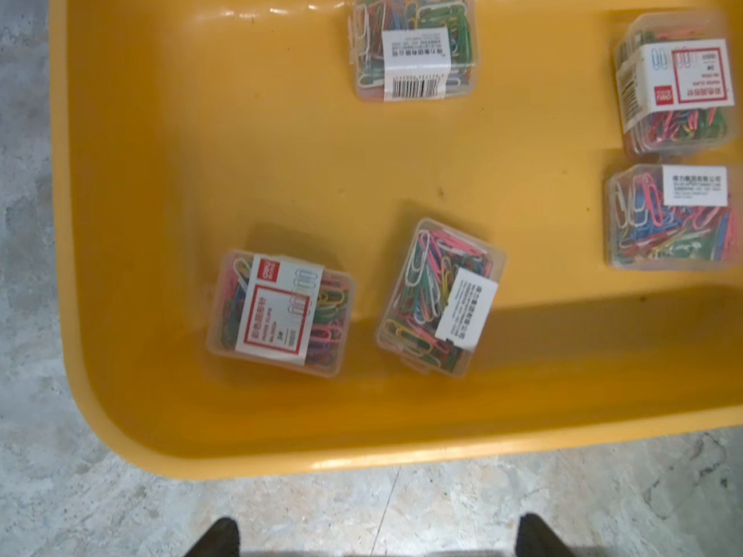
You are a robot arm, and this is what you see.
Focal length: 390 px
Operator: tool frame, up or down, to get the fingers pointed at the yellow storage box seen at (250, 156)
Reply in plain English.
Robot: It's up in the gripper's frame.
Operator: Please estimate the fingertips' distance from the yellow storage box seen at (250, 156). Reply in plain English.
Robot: Roughly 203 millimeters.
